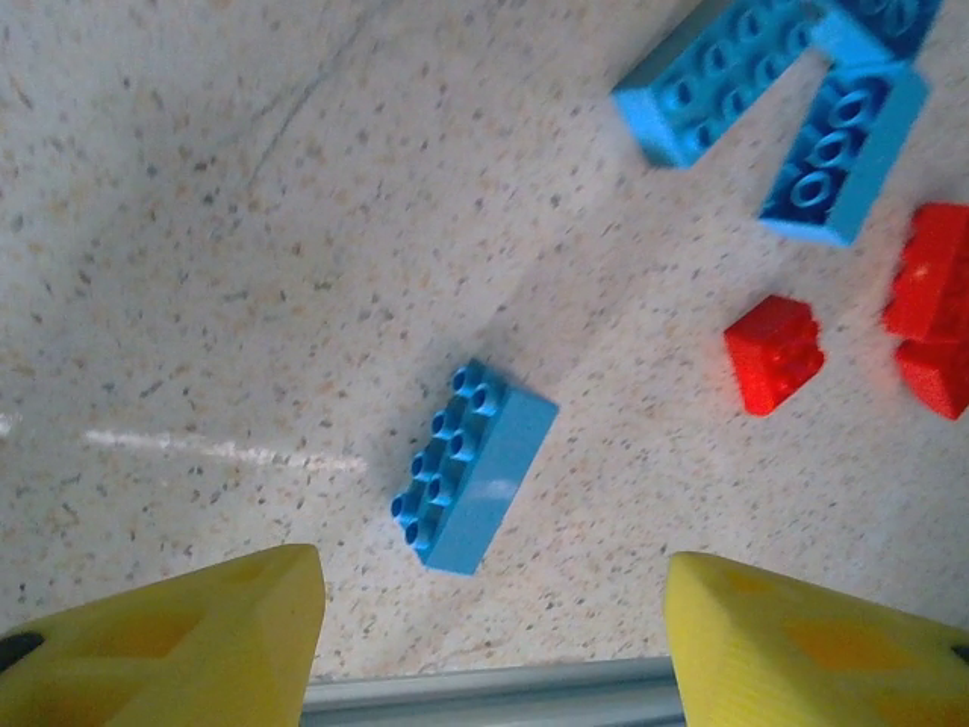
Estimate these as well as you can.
sensor-to-small red lego at x=933, y=367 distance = 294 millimetres
closer one (the blue brick at x=489, y=432, the red plastic brick at x=772, y=344) = the blue brick
the blue brick at x=489, y=432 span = 63 millimetres
the red plastic brick at x=772, y=344 real width = 39 millimetres
